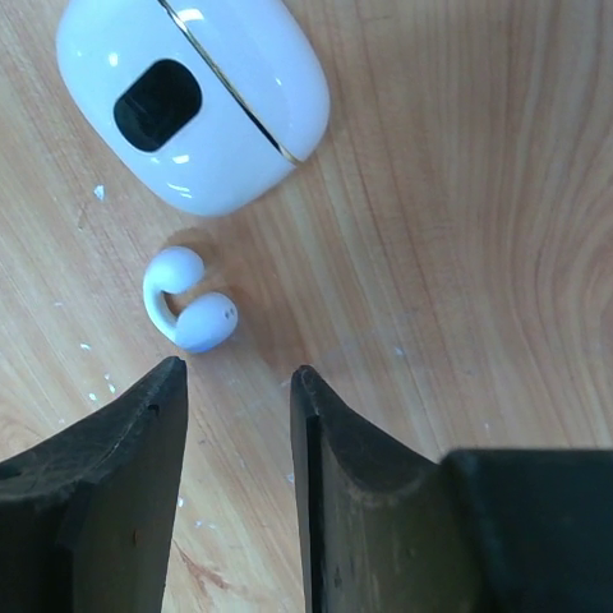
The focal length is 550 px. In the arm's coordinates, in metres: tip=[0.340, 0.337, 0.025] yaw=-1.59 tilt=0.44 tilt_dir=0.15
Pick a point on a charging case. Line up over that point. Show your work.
Charging case: at (193, 73)
Where the gripper would land: (239, 355)
Error right in the image: about -0.003 m
Error up in the image: about 0.076 m
Image right, in the arm's axes = (cos(yaw), sin(yaw)) = (cos(-1.59), sin(-1.59)) = (-0.019, -1.000)
Image up, in the arm's axes = (-sin(yaw), cos(yaw)) = (1.000, -0.019)
Move = error right * image right + error up * image up = -0.003 * (-0.019, -1.000) + 0.076 * (1.000, -0.019) = (0.076, 0.002) m
New position = tip + move = (0.340, 0.337) + (0.076, 0.002) = (0.416, 0.339) m
Length of the move = sqrt(0.076^2 + 0.002^2) = 0.076 m
Lined up already (within 0.02 m)? 0.076 >= 0.02, so no
